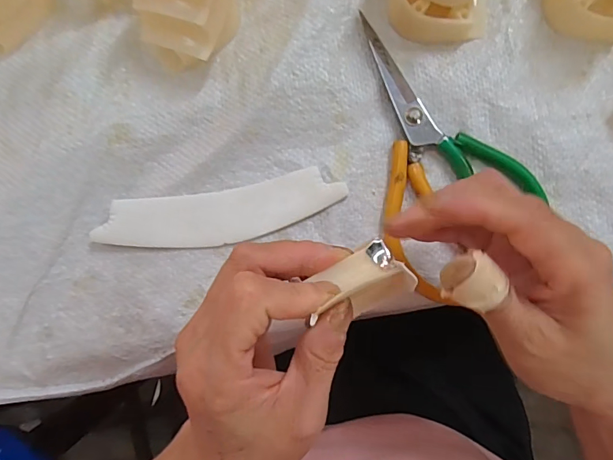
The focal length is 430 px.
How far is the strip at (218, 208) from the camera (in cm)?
27.0
